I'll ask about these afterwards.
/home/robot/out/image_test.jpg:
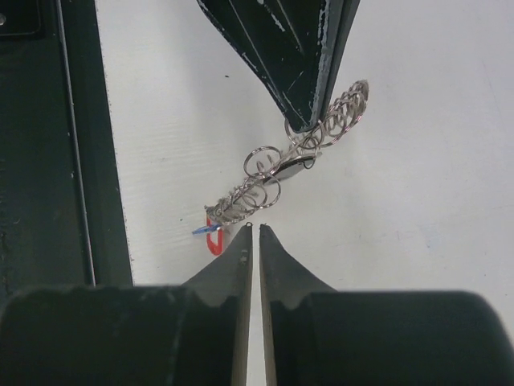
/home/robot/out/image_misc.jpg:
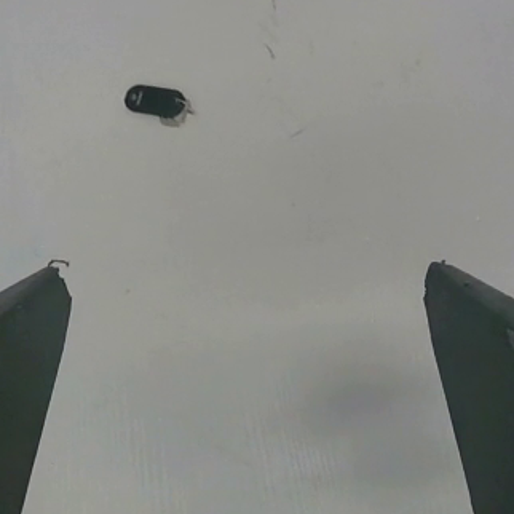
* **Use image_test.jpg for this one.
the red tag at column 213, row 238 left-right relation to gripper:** left
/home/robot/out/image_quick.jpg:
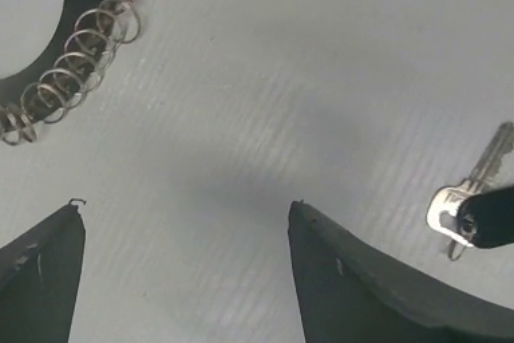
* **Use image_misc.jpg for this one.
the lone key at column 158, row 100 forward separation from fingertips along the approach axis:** 0.270 metres
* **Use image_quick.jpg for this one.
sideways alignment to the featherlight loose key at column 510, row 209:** 0.130 metres to the right
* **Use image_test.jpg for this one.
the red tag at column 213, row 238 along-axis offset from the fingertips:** 0.076 metres
